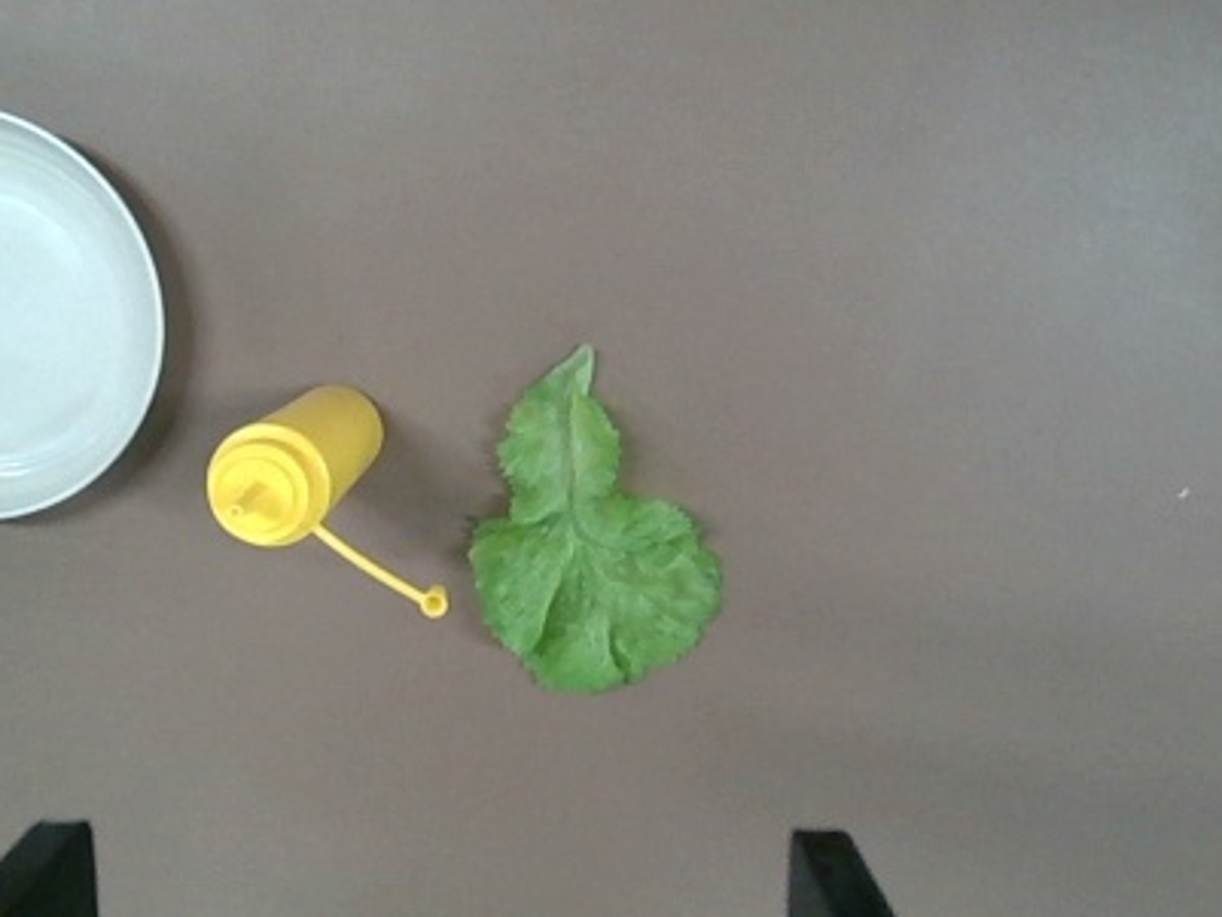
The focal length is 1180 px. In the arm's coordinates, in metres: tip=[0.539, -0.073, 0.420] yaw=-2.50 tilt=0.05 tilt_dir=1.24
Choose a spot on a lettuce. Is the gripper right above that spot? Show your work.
Lettuce: at (592, 546)
Spot straight below the gripper: (534, 430)
Error right in the image ≈ 0.028 m
Error up in the image ≈ -0.057 m
Image right, in the arm's axes = (cos(yaw), sin(yaw)) = (cos(-2.50), sin(-2.50)) = (-0.801, -0.598)
Image up, in the arm's axes = (-sin(yaw), cos(yaw)) = (0.598, -0.801)
Move = error right × image right + error up × image up = 0.028 × (-0.801, -0.598) + (-0.057) × (0.598, -0.801) = (-0.057, 0.029) m
Goal = tip + move = (0.539, -0.073) + (-0.057, 0.029) = (0.482, -0.044) m
Distance to move = √((-0.057)² + 0.029²) = 0.064 m
Lined up (within 0.02 m)? 0.064 ≥ 0.02, so no
